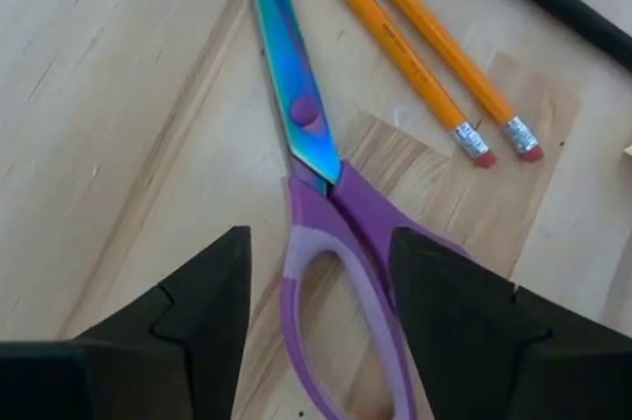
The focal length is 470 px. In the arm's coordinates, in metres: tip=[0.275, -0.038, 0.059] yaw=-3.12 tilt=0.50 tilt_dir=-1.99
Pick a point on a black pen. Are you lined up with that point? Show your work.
Black pen: at (578, 25)
Going straight down, the gripper lands at: (273, 236)
Gap right in the image: about 0.123 m
Gap up in the image: about 0.082 m
Image right, in the arm's axes = (cos(yaw), sin(yaw)) = (cos(-3.12), sin(-3.12)) = (-1.000, -0.022)
Image up, in the arm's axes = (-sin(yaw), cos(yaw)) = (0.022, -1.000)
Move = gap right * image right + gap up * image up = 0.123 * (-1.000, -0.022) + 0.082 * (0.022, -1.000) = (-0.121, -0.085) m
New position = tip + move = (0.275, -0.038) + (-0.121, -0.085) = (0.154, -0.123) m
Length of the move = sqrt((-0.121)^2 + (-0.085)^2) = 0.148 m
Lined up (within 0.02 m)? 0.148 >= 0.02, so no
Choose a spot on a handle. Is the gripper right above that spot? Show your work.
Handle: at (341, 268)
Going straight down, the gripper lands at: (273, 236)
Gap right in the image: about 0.025 m
Gap up in the image: about -0.012 m
Image right, in the arm's axes = (cos(yaw), sin(yaw)) = (cos(-3.12), sin(-3.12)) = (-1.000, -0.022)
Image up, in the arm's axes = (-sin(yaw), cos(yaw)) = (0.022, -1.000)
Move = gap right * image right + gap up * image up = 0.025 * (-1.000, -0.022) + (-0.012) * (0.022, -1.000) = (-0.025, 0.011) m
New position = tip + move = (0.275, -0.038) + (-0.025, 0.011) = (0.250, -0.027) m
Length of the move = sqrt((-0.025)^2 + 0.011^2) = 0.027 m
Lined up (within 0.02 m)? 0.027 >= 0.02, so no
